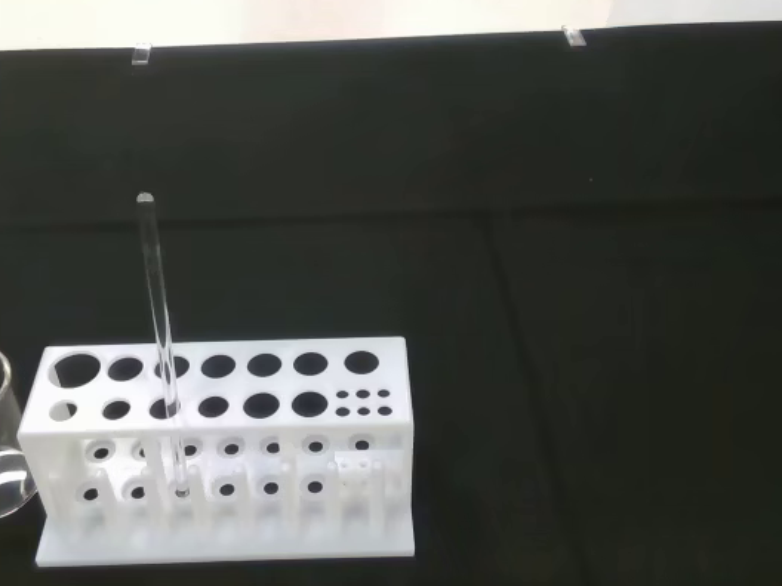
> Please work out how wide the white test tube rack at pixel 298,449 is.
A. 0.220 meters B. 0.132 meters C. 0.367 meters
B
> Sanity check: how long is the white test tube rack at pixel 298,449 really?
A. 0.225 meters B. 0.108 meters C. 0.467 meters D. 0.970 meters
A
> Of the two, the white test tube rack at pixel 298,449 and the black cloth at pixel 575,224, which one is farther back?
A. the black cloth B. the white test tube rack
A
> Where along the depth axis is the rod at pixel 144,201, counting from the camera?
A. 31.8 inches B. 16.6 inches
B
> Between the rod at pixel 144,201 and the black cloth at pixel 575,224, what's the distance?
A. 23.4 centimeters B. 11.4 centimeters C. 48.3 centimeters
C
